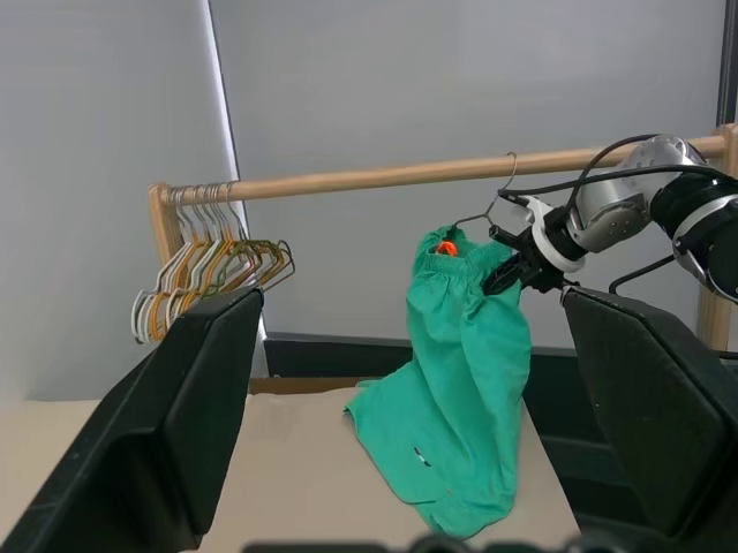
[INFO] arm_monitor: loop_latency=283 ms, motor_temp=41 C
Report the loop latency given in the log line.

283 ms

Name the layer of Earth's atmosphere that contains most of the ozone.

The stratosphere

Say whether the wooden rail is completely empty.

No, there are hangers on the rail.

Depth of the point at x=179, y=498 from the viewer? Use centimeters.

Maybe 6.7 cm.

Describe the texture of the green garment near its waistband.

Gathered and wrinkled

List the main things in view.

A green garment, a wooden rail, a bunch of wire hangers, a robot arm with cables, black gripper jaws and a beige surface are in view.

